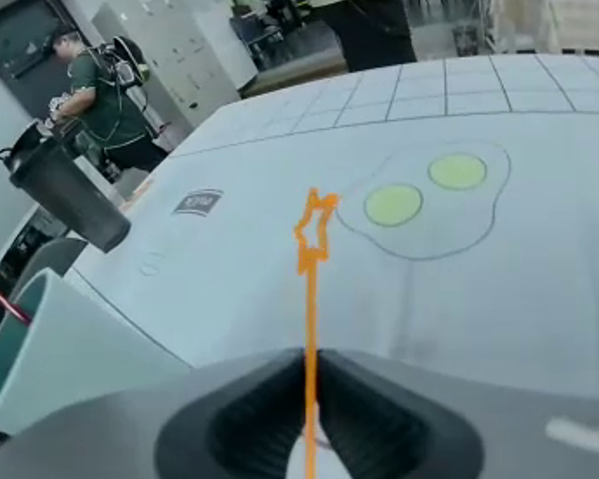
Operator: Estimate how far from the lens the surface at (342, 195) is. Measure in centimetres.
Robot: 23.0 centimetres
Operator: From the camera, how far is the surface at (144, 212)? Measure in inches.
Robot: 15.7 inches
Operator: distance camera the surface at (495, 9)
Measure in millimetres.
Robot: 1031 millimetres
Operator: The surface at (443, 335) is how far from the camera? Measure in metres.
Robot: 0.130 metres
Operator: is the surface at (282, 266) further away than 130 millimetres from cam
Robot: yes
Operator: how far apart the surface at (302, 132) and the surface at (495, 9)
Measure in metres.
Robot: 1.903 metres
